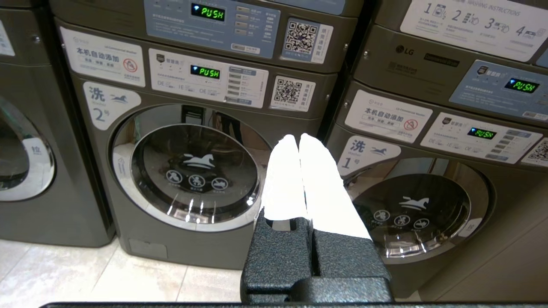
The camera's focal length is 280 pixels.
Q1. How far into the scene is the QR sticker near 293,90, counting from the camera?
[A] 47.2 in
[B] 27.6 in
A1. B

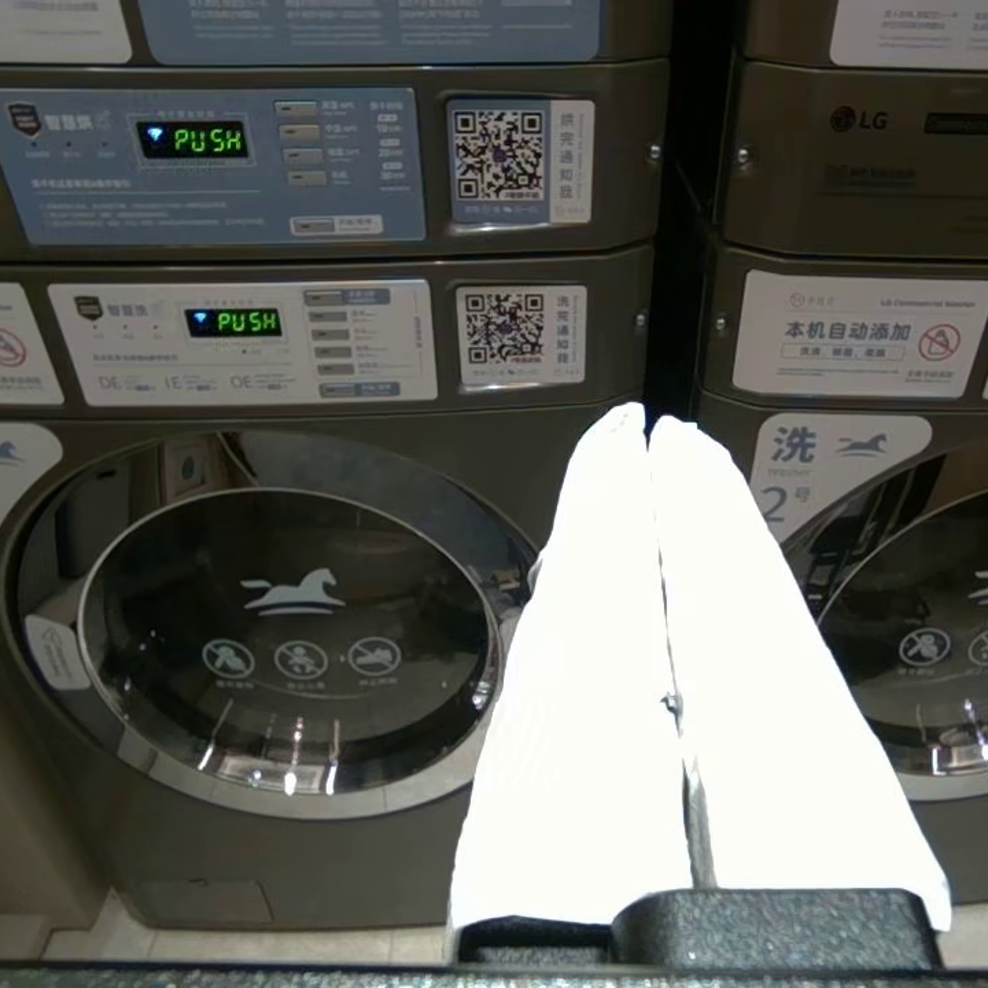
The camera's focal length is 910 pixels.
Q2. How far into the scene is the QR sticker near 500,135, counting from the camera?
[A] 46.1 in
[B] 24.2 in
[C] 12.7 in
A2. B

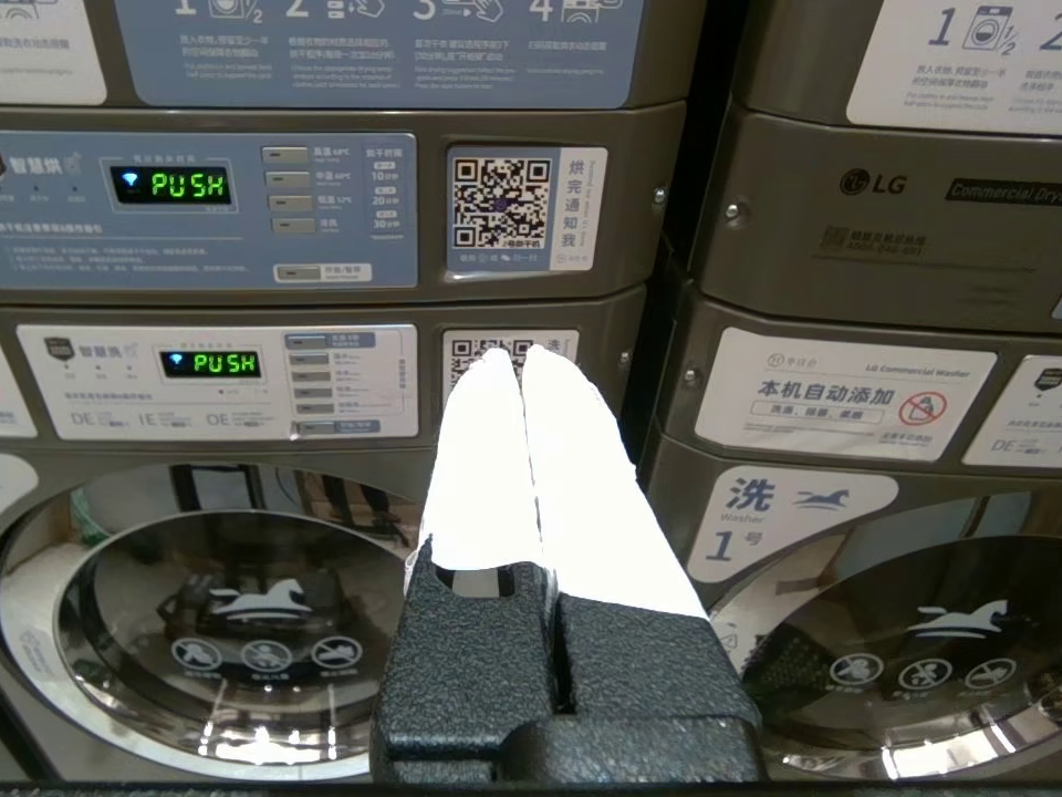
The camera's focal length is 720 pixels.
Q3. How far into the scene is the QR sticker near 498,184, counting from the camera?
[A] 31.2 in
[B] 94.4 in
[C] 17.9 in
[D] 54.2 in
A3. C

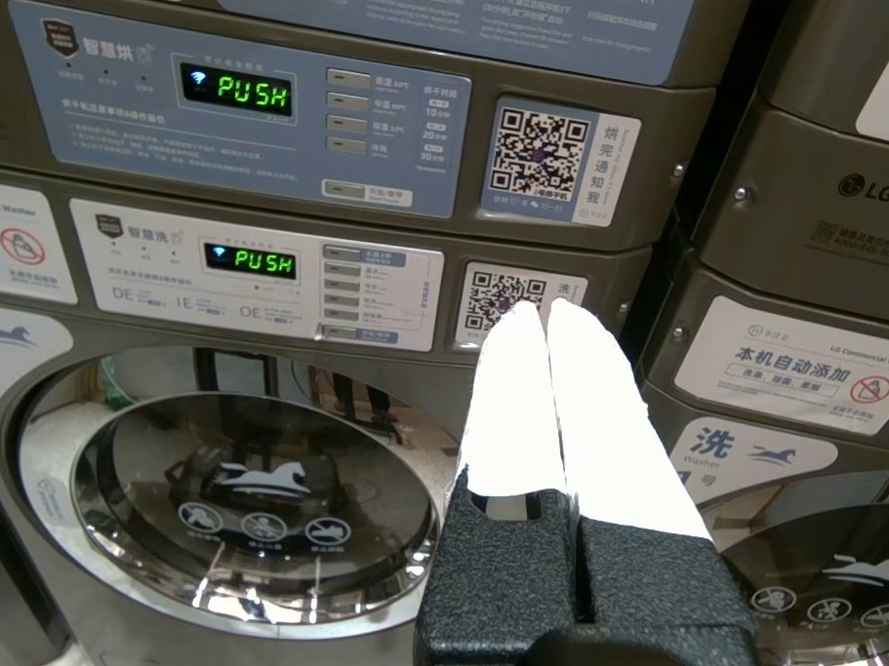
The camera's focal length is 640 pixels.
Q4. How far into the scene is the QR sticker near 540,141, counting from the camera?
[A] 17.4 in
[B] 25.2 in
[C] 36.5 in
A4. A

